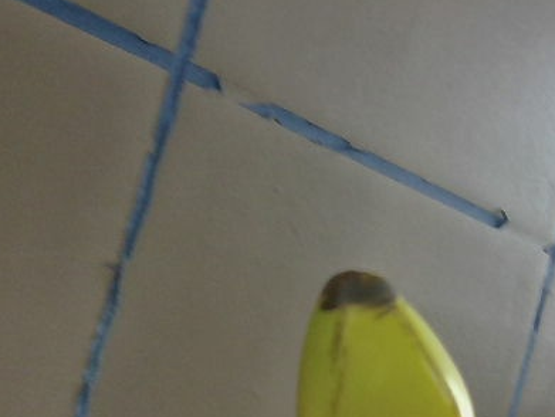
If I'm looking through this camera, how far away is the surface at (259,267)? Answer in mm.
Depth: 387 mm.
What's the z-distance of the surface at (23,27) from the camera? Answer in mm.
306 mm.
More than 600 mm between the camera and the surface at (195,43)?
no
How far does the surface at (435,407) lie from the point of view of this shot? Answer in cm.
Looks like 14.1 cm.
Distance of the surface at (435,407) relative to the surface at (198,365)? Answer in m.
I'd say 0.249 m.
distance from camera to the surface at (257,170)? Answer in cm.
I'd estimate 37.8 cm.
